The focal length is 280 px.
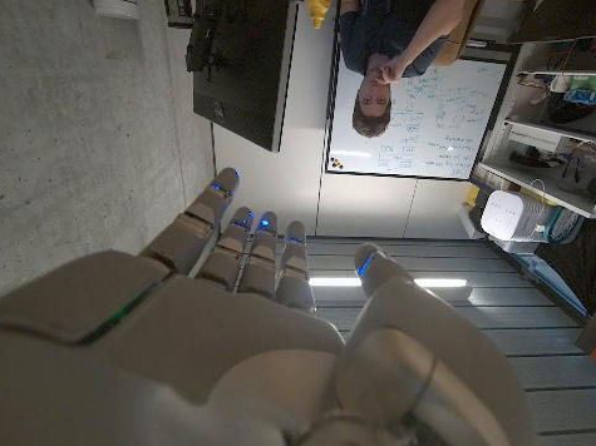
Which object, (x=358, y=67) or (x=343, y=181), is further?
(x=343, y=181)

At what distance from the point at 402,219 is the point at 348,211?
1.729ft

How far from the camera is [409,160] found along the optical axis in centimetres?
208.0

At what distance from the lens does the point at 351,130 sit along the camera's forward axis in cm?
197.6

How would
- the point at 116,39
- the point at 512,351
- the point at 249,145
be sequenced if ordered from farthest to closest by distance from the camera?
the point at 249,145 → the point at 512,351 → the point at 116,39

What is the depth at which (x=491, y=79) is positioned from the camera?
187.1cm

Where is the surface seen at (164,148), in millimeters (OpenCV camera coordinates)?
(-607, -316, 1313)

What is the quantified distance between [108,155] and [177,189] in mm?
606

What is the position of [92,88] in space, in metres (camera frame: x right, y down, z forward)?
(-0.568, -0.345, 0.805)

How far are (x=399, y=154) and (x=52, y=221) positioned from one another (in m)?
1.98

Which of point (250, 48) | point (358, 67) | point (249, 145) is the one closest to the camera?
point (250, 48)

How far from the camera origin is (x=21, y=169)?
1.939 feet

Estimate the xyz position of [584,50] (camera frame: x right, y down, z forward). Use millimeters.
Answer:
(1713, -952, 1609)

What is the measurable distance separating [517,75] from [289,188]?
1.82 metres

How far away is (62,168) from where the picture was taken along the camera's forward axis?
69.7 cm

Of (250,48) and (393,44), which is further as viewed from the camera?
(393,44)

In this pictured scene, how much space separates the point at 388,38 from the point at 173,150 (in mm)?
1137

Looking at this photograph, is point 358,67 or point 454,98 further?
point 454,98

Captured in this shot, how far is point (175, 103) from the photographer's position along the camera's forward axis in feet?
4.74

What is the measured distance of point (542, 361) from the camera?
1612 mm

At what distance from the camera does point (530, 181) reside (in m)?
1.84

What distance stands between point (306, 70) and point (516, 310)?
224.2 centimetres

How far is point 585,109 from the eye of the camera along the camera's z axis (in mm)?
1662
